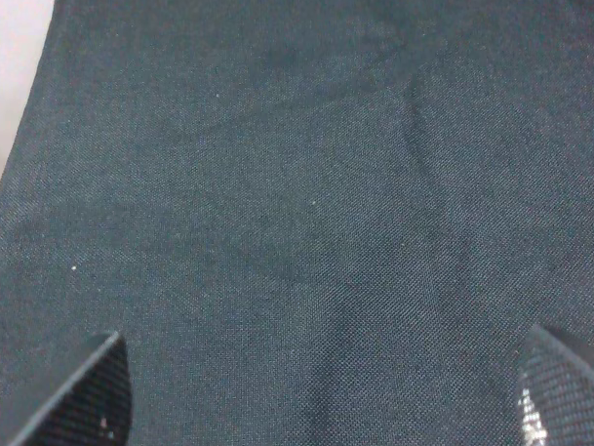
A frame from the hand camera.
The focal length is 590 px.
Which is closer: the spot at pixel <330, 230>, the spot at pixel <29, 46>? the spot at pixel <330, 230>
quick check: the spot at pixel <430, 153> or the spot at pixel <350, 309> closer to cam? the spot at pixel <350, 309>
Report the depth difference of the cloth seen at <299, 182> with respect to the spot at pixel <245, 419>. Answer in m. ~0.085 m
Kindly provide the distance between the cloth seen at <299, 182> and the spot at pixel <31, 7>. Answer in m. ~0.312 m
